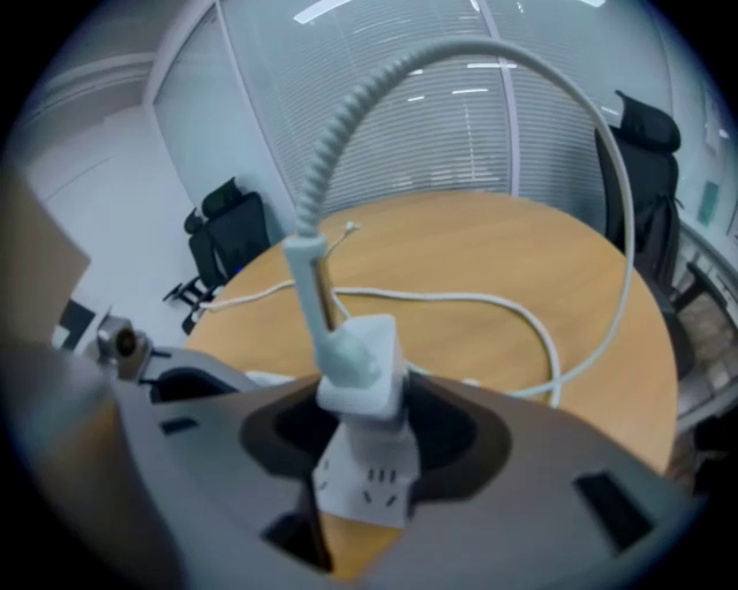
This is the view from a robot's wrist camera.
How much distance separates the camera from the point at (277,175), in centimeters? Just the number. 75.5
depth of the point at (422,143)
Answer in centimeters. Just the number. 53.7
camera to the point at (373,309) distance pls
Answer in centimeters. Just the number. 21.2
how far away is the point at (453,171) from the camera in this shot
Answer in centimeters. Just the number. 57.5
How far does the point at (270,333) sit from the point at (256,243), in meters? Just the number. 0.967
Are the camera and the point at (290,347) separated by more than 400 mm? No.
